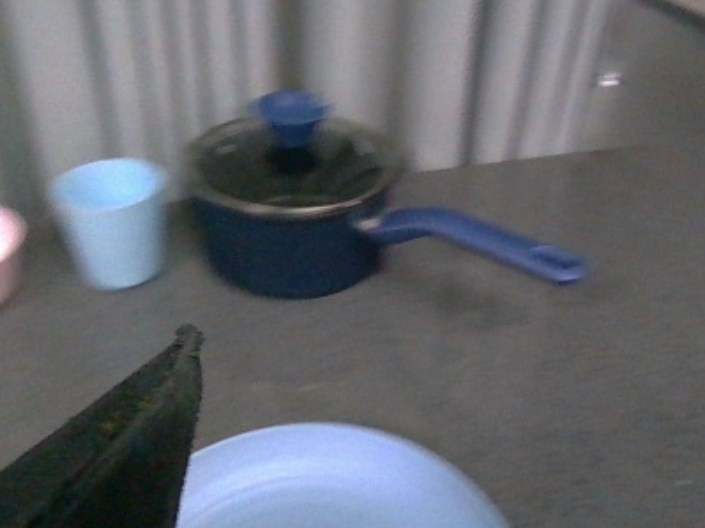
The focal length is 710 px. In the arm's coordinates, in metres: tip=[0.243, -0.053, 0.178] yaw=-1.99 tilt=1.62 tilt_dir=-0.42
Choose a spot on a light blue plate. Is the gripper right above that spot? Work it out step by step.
Light blue plate: pixel (341, 521)
Where the gripper would land: below the picture
Offset right in the picture ~ -0.048 m
Offset up in the picture ~ 0.190 m
Picture right, in the arm's axes = (cos(yaw), sin(yaw)) = (cos(-1.99), sin(-1.99)) = (-0.407, -0.913)
Picture up, in the arm's axes = (-sin(yaw), cos(yaw)) = (0.913, -0.407)
Move = offset right * picture right + offset up * picture up = -0.048 * (-0.407, -0.913) + 0.190 * (0.913, -0.407) = (0.193, -0.034) m
Target = tip + move = (0.243, -0.053) + (0.193, -0.034) = (0.436, -0.087) m
Length of the move = sqrt(0.193**2 + (-0.034)**2) = 0.196 m
Lined up (within 0.02 m)? 0.196 >= 0.02, so no
